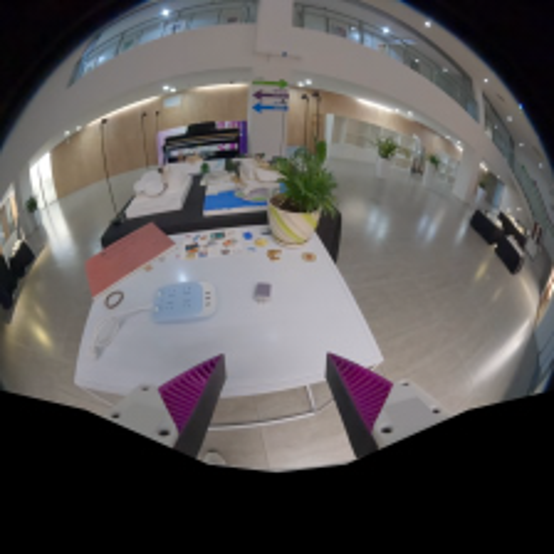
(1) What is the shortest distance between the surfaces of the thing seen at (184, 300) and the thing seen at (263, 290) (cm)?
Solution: 10.8
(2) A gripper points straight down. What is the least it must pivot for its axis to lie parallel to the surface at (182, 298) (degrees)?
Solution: 86
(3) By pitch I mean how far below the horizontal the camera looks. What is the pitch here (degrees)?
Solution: 44
